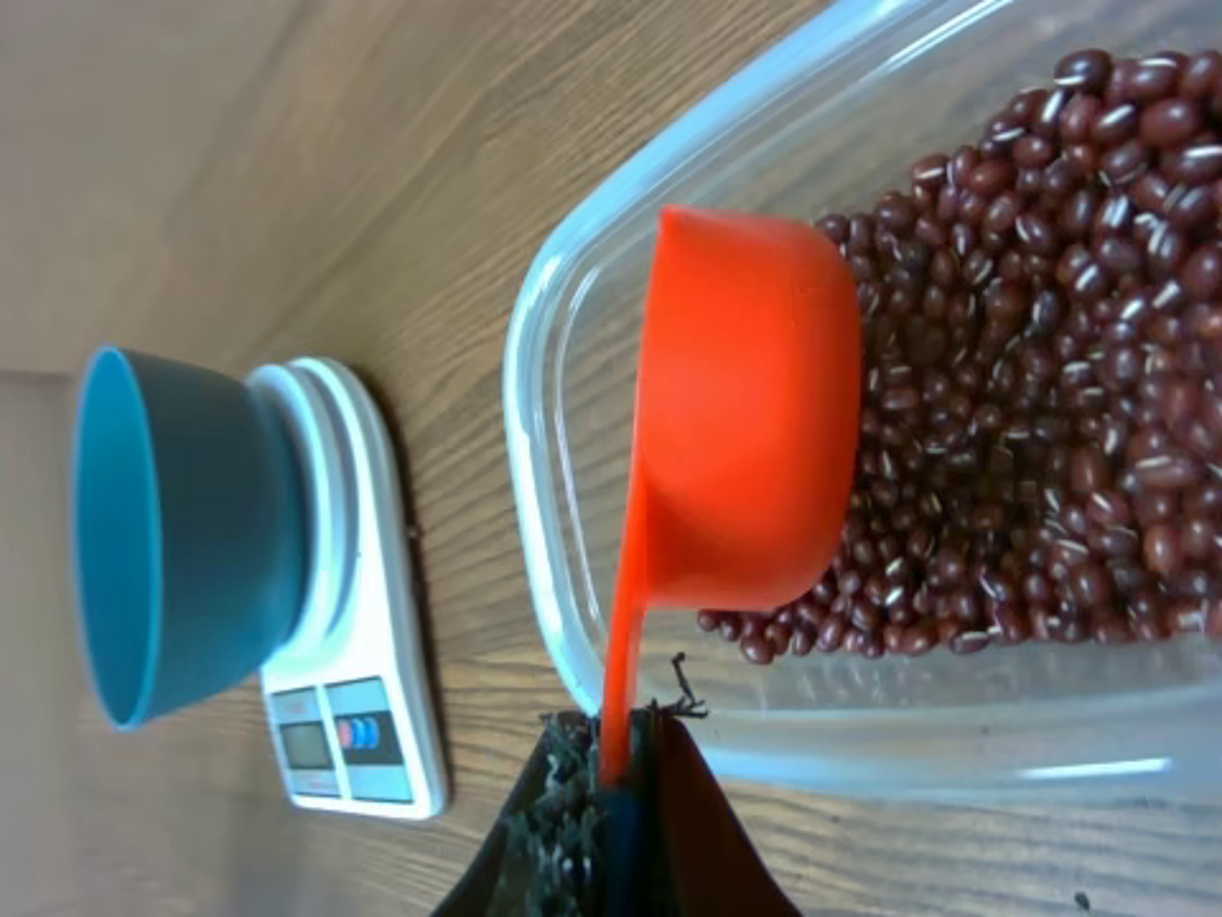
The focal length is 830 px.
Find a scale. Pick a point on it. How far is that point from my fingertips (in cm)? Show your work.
Where the fingertips would meet: pixel (638, 758), depth ~ 9.5 cm
Scale: pixel (344, 676), depth ~ 37.5 cm
Ahead = object depth - fingertip depth = 37.5 - 9.5 = 28.0 cm
Right of the fingertips ~ -13.4 cm
Down from the fingertips ~ 6.6 cm
Distance = sqrt(ahead**2 + right**2 + down**2) = sqrt(28.0**2 + (-13.4)**2 + 6.6**2) = 31.7 cm
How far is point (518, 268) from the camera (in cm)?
31.3
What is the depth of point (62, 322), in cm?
80.6
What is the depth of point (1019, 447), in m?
0.156
